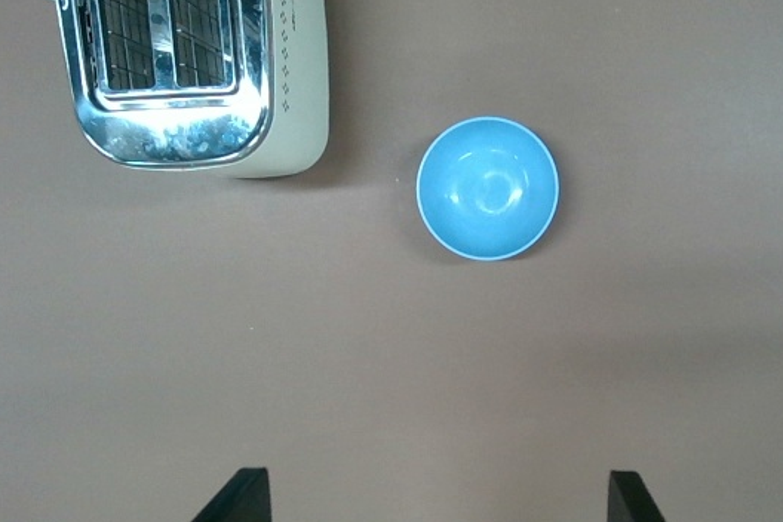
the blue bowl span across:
137mm.
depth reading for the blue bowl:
580mm.
